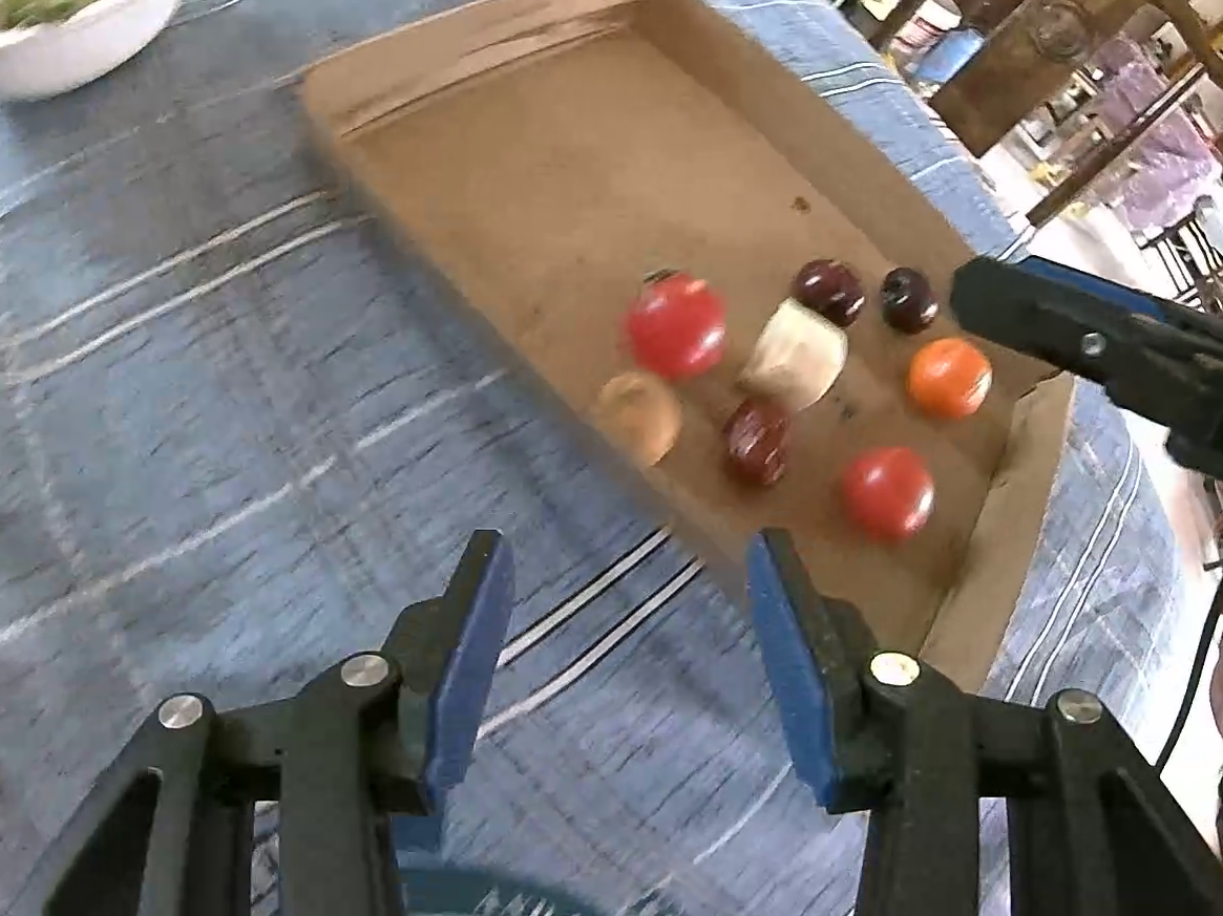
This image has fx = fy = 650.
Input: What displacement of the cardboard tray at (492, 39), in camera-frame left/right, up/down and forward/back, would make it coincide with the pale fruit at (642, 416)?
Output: 6.1 cm to the right; 15.3 cm down; 5.4 cm back.
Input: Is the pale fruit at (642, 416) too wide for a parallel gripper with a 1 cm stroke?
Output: Yes.
